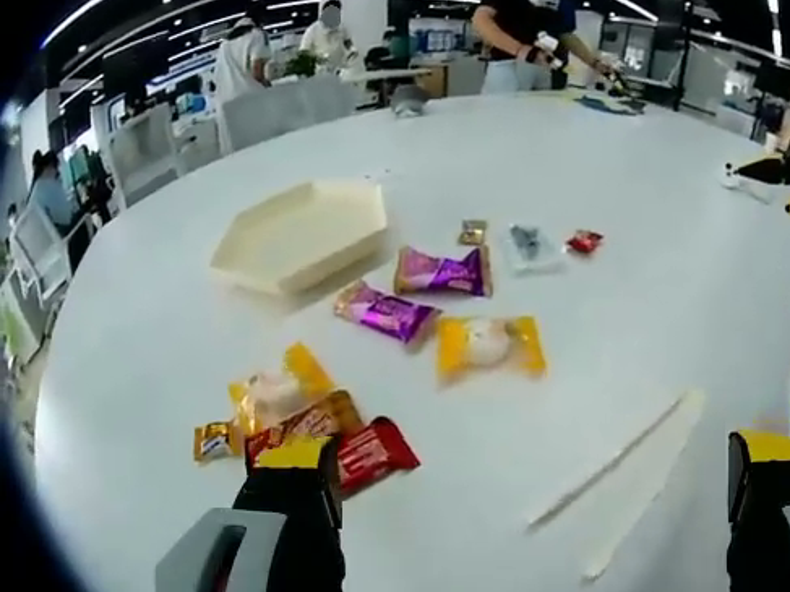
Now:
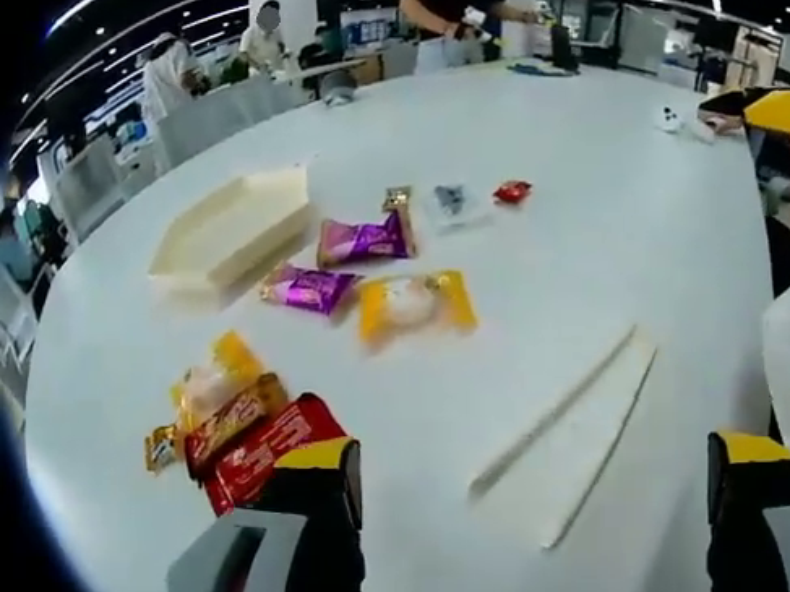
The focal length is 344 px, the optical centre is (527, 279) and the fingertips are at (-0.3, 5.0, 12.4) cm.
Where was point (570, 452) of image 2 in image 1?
[621, 498]
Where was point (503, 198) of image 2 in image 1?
[576, 247]
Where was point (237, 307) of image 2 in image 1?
[307, 315]
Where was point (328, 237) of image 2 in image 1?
[407, 265]
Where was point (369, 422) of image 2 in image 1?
[440, 452]
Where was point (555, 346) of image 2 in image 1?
[616, 401]
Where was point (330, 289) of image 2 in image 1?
[409, 319]
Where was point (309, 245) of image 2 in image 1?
[383, 265]
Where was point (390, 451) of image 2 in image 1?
[459, 481]
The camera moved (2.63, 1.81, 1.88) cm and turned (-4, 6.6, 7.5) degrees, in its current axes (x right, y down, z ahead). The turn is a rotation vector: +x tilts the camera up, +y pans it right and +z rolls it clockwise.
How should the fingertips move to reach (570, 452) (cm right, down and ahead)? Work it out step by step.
Match in image 1: (621, 498)
Lens distortion: too large to triangulate
Depth by eye ≈ 15.1 cm
Right of the camera ≈ 2.1 cm
Down from the camera ≈ 8.4 cm
From the fingertips = (right, down, depth) - fingertips = (2.1, 8.4, 15.1) - (-0.3, 5.0, 12.4) = (2.4, 3.4, 2.7) cm
If I closed now, would that point be between the fingertips? no
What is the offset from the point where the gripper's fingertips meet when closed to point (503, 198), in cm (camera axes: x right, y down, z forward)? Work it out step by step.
Match in image 1: (576, 247)
Lens distortion: small
With the camera's turn undone = (576, 247) rotated by (4, -6.6, -7.5) degrees = (530, 219)
Parallax in x = 530 - 503 = 27 px
Pixels from centre = 530 - 527 = 3 px
Depth = (focal length × move right - pixels from centre × move ahead) / parallax = (344 × 2.63 - 3 × 1.88) / 27 = (904.72 - 5.64) / 27 = 899.08 / 27 = 33.3 cm
Right of the camera ≈ -2.3 cm
Down from the camera ≈ -8.0 cm
From the fingertips = (right, down, depth) - fingertips = (-2.3, -8.0, 33.3) - (-0.3, 5.0, 12.4) = (-2.0, -13.0, 20.9) cm
If I closed now, would that point be between the fingertips? no
